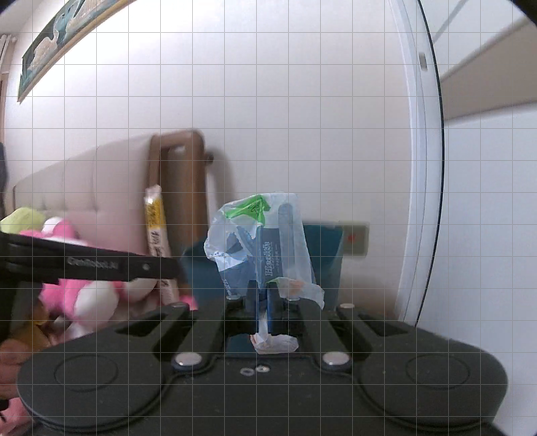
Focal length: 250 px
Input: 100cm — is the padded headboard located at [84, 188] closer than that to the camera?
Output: yes
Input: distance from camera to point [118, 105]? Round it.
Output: 65cm
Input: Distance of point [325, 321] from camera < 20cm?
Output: yes
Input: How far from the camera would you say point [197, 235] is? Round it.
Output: 60cm
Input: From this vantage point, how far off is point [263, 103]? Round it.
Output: 55cm
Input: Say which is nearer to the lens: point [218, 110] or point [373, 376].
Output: point [373, 376]
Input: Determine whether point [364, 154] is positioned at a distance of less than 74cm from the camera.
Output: yes
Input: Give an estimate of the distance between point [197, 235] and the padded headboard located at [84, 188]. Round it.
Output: 47cm
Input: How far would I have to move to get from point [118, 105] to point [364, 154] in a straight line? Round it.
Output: 77cm
